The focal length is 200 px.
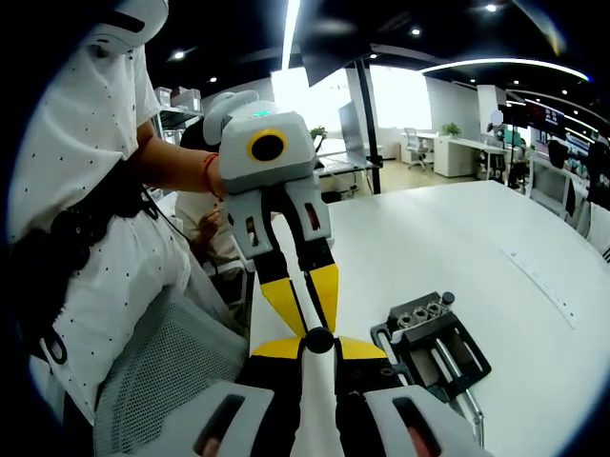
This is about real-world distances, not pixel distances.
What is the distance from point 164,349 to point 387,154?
16.608 ft

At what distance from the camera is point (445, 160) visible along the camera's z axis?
289.4 cm

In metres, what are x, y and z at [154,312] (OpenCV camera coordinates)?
(-0.197, 0.088, 0.182)

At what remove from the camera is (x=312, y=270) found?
14.0 centimetres

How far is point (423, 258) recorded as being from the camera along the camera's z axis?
378mm

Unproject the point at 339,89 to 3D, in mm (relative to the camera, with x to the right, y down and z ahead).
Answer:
(561, -3267, 3431)

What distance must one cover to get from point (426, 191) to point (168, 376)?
0.877 m

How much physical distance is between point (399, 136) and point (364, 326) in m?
4.977

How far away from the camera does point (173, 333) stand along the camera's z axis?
0.193 metres

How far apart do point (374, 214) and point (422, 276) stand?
0.283m

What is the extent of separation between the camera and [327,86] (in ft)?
11.113

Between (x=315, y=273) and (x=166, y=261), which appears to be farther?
(x=166, y=261)

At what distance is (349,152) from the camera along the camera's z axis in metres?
0.865

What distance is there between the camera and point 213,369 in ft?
0.706

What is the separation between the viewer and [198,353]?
210mm

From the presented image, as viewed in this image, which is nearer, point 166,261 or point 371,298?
point 166,261

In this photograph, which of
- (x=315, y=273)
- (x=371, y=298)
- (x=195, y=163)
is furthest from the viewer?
(x=371, y=298)
